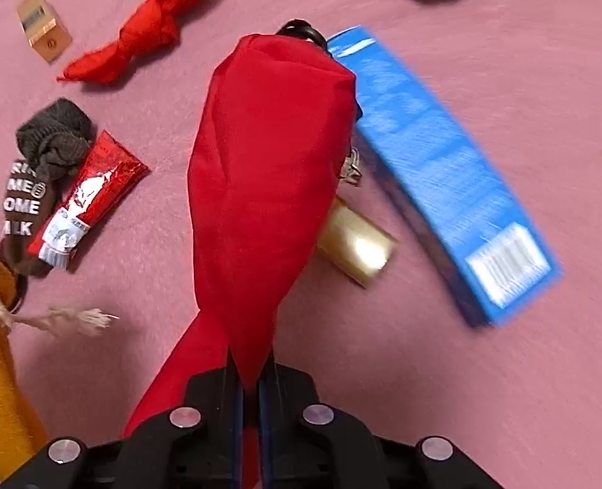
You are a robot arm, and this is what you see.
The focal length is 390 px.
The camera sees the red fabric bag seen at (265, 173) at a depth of 8.7 centimeters.
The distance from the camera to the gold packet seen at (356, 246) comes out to 19.8 centimeters.
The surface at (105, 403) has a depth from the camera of 21.7 centimeters.
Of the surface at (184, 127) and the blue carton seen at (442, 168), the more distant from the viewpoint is the surface at (184, 127).
